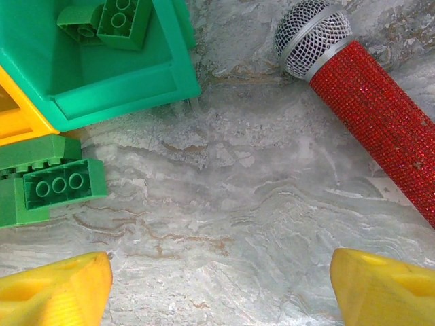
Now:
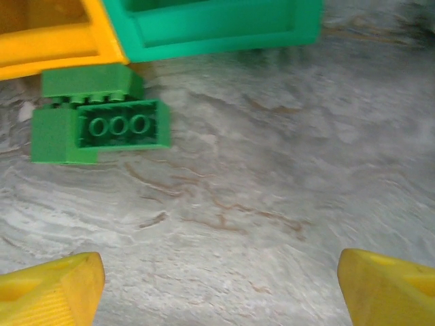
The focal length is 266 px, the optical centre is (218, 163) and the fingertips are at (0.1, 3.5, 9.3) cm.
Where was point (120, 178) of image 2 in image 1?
[70, 229]
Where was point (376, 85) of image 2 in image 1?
[261, 117]
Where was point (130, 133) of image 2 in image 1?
[70, 189]
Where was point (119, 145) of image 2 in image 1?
[62, 201]
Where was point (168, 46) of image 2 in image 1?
[87, 116]
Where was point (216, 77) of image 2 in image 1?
[137, 130]
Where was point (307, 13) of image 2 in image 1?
[183, 77]
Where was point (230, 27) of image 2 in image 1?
[130, 95]
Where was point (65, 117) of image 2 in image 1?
[13, 185]
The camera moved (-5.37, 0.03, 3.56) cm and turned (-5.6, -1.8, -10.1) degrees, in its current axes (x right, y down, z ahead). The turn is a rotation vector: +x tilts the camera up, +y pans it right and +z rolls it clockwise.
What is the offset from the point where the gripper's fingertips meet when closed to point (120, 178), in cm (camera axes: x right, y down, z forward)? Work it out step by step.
In image 1: (70, 229)
Lens distortion: small
Without the rotation = (70, 229) rotated by (5.6, 1.8, 10.1) degrees = (76, 176)
Disparity in x = 76 − 120 = -44 px
Pixels from centre = 76 − 218 = -142 px
Depth = (focal length × move right − pixels from centre × move ahead) / disparity = (266 × (-5.37) − (-142) × 3.56) / (-44) = (-1428.42 − (-505.52)) / (-44) = -922.9 / (-44) = 21.0 cm
Right of the camera = (x − centre x) × depth / focal length = (120 − 218) × 21.0 / 266 = -7.7 cm
Down from the camera = (y − centre y) × depth / focal length = (178 − 163) × 21.0 / 266 = 1.2 cm
From the fingertips = (right, down, depth) − fingertips = (-7.7, 1.2, 21.0) − (0.1, 3.5, 9.3) = (-7.8, -2.3, 11.7) cm
Between the fingers? no
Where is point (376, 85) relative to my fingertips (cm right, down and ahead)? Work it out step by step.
In image 1: (261, 117)
Lens distortion: small
Without the rotation = (261, 117) rotated by (5.6, 1.8, 10.1) degrees = (281, 99)
Disparity in x = 281 − 376 = -95 px
Pixels from centre = 281 − 218 = 63 px
Depth = (focal length × move right − pixels from centre × move ahead) / disparity = (266 × (-5.37) − 63 × 3.56) / (-95) = (-1428.42 − 224.28) / (-95) = -1652.7 / (-95) = 17.4 cm
Right of the camera ≈ 10.5 cm
Down from the camera ≈ -5.1 cm
From the fingertips = (right, down, depth) − fingertips = (10.5, -5.1, 17.4) − (0.1, 3.5, 9.3) = (10.4, -8.6, 8.1) cm
Between the fingers? no
